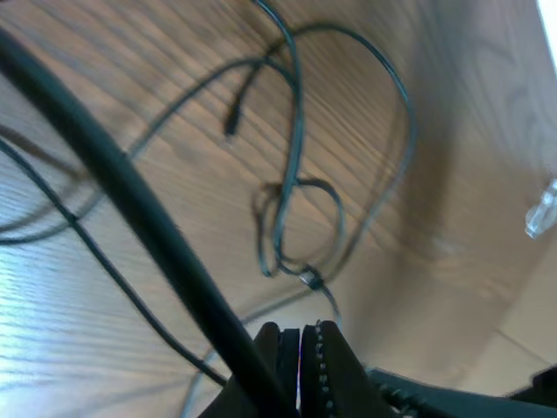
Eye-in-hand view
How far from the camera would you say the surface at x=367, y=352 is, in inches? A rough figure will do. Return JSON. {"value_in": 21}
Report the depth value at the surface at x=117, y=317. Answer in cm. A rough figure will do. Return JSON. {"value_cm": 28}
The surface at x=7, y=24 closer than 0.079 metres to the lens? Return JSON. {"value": false}
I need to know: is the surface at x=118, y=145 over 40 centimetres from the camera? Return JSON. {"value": false}
